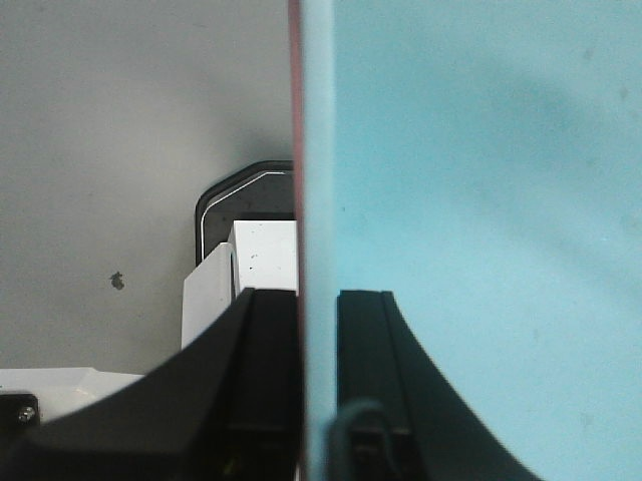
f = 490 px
1. What's the depth to the spot at 191,236 (meters)? Digits only.
1.045
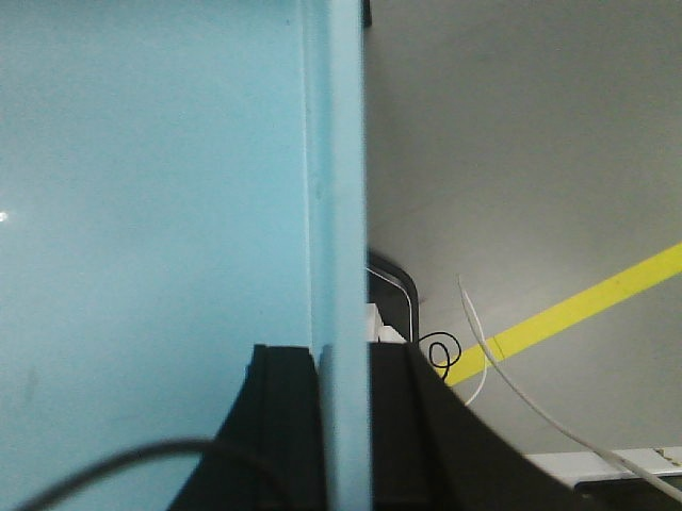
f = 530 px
2. What's the depth to the spot at 624,417 (meters)? Digits only.
1.079
